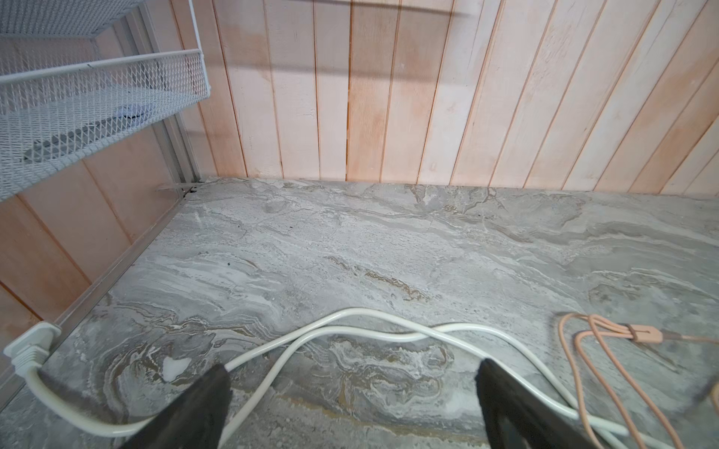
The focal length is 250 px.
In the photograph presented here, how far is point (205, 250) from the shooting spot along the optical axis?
0.995ft

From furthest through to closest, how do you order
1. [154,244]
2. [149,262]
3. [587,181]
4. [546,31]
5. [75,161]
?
[587,181] → [546,31] → [154,244] → [149,262] → [75,161]

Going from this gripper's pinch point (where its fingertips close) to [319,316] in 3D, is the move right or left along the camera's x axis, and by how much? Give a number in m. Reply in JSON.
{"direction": "left", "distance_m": 0.032}

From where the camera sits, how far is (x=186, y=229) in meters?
0.331

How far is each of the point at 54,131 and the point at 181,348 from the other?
17.5 cm

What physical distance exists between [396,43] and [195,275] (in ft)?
1.306

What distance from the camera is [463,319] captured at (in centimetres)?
24.6

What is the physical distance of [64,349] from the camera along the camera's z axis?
209mm

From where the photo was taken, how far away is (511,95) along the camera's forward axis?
1.354ft

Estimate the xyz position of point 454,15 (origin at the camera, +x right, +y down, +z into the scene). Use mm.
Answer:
(144, -284, 359)

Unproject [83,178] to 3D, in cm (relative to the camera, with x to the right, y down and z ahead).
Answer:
(-32.3, -5.7, 30.2)

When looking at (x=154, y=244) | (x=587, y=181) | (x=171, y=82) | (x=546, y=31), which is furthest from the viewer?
(x=587, y=181)

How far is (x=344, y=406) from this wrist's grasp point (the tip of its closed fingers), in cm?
11.6

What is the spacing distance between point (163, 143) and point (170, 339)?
0.333m

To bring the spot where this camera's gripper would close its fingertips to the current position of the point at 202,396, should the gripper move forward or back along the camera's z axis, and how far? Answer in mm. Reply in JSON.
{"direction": "back", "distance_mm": 17}

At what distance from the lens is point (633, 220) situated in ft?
1.283

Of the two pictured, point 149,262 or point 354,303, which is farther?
point 149,262

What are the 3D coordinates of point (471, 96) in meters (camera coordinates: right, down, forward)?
(0.193, -0.203, 0.413)

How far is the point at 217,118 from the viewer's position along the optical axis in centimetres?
42.8

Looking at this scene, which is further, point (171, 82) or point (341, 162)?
point (341, 162)

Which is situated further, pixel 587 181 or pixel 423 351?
pixel 587 181

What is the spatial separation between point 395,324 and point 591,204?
42.3cm

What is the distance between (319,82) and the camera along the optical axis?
0.401 meters

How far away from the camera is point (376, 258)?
1.000 ft

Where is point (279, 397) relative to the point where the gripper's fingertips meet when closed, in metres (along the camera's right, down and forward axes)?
(-0.055, 0.066, 0.095)

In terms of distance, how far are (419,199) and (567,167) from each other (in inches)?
12.35

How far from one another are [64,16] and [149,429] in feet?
1.174
